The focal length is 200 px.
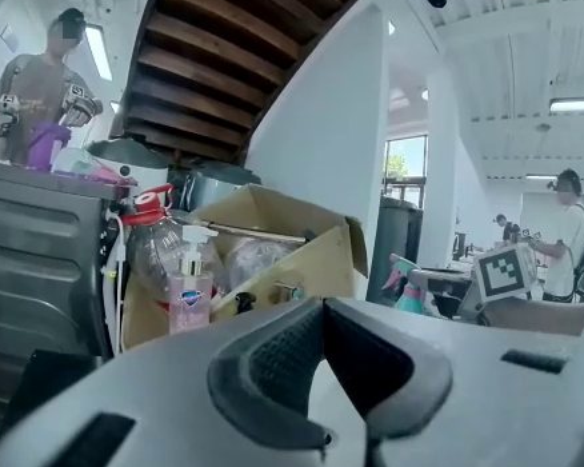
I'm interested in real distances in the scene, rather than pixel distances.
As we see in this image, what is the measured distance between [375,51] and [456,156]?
1.01 meters

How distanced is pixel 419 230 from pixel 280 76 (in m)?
1.79

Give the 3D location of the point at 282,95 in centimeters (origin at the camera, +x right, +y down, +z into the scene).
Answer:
(-13.3, -139.5, 175.8)

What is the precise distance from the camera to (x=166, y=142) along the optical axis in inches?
70.58

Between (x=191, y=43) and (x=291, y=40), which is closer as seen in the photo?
(x=191, y=43)

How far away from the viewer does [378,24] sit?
0.84m

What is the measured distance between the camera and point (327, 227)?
1.846ft

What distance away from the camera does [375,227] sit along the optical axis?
3.271 feet

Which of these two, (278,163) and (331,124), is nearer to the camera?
(331,124)

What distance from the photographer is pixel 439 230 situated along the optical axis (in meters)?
1.32

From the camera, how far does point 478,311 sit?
0.653 ft

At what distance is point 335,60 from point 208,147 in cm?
159.5

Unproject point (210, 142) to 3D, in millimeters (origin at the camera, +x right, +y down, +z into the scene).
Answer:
(-937, -988, 2038)

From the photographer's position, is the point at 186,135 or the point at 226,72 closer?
the point at 226,72

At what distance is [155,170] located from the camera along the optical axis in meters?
0.99

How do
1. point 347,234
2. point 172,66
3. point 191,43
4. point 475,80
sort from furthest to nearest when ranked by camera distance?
point 475,80
point 172,66
point 191,43
point 347,234

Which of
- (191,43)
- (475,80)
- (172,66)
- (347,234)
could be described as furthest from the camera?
(475,80)

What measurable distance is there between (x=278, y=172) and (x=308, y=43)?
1.11m

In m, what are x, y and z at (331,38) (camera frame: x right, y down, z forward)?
(0.293, -1.648, 1.204)

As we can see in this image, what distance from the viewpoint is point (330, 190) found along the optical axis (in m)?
1.17

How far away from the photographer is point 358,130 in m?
1.00

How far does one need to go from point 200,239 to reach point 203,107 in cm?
182.3

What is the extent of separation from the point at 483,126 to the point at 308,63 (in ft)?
9.31
